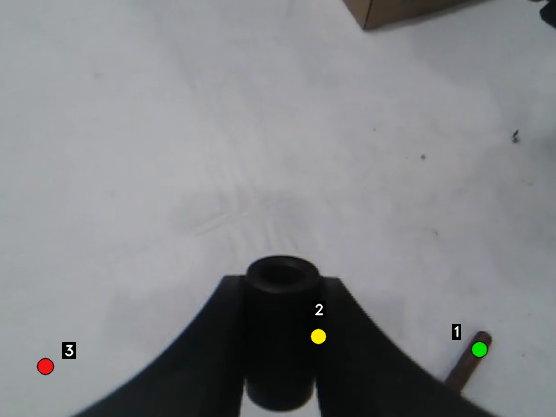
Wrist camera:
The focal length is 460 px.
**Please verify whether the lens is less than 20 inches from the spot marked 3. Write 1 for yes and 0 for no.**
1

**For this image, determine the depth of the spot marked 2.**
roughly 4.3 inches

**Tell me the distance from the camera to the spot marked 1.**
roughly 10.8 inches

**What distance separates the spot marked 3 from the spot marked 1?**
roughly 9.8 inches

